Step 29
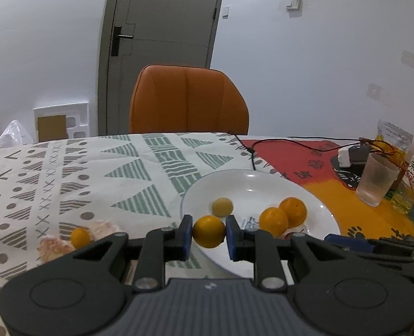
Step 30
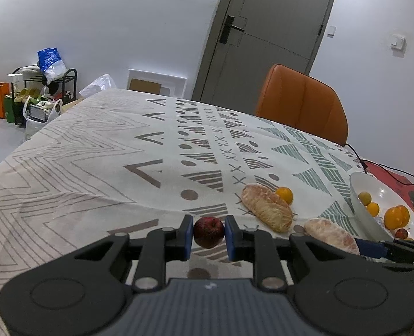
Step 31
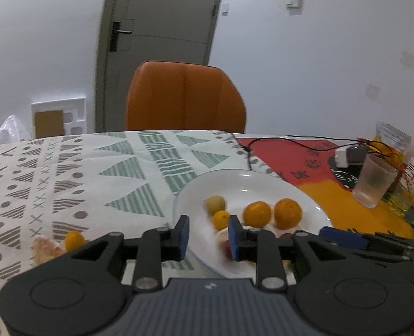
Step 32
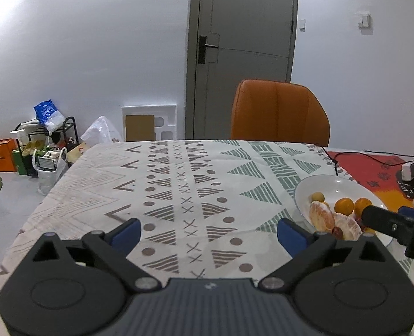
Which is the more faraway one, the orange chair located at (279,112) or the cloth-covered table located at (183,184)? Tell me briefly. The orange chair.
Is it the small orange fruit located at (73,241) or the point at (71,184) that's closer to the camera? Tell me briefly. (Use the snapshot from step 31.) The small orange fruit located at (73,241).
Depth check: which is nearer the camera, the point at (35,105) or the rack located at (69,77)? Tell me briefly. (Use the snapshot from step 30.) The point at (35,105), it seems.
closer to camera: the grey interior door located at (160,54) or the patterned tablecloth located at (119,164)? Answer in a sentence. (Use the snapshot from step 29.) The patterned tablecloth is closer.
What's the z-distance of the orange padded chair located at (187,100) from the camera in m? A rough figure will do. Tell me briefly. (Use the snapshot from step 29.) About 0.79 m from the camera.
